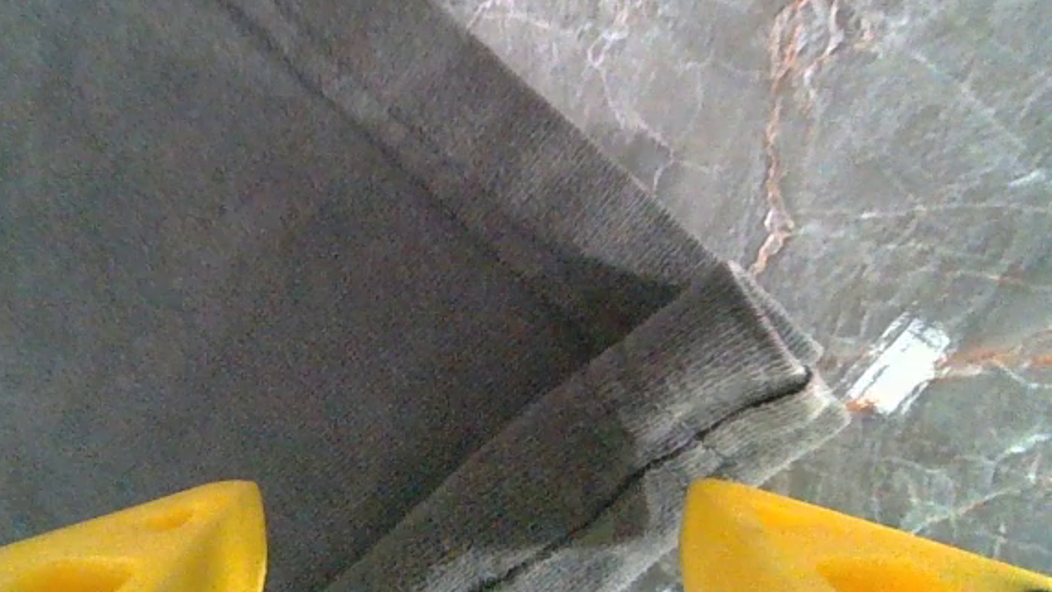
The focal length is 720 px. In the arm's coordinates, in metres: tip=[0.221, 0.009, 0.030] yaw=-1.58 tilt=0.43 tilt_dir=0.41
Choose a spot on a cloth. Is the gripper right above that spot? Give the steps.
Cloth: at (223, 213)
Spot straight below the gripper: (477, 502)
Gap right in the picture: about -0.043 m
Gap up in the picture: about 0.040 m
Picture right, in the arm's axes = (cos(yaw), sin(yaw)) = (cos(-1.58), sin(-1.58)) = (-0.009, -1.000)
Picture up, in the arm's axes = (-sin(yaw), cos(yaw)) = (1.000, -0.009)
Move = gap right * picture right + gap up * picture up = -0.043 * (-0.009, -1.000) + 0.040 * (1.000, -0.009) = (0.040, 0.043) m
New position = tip + move = (0.221, 0.009) + (0.040, 0.043) = (0.261, 0.052) m
Length of the move = sqrt(0.040^2 + 0.043^2) = 0.059 m
Lined up (within 0.02 m)? 0.059 >= 0.02, so no
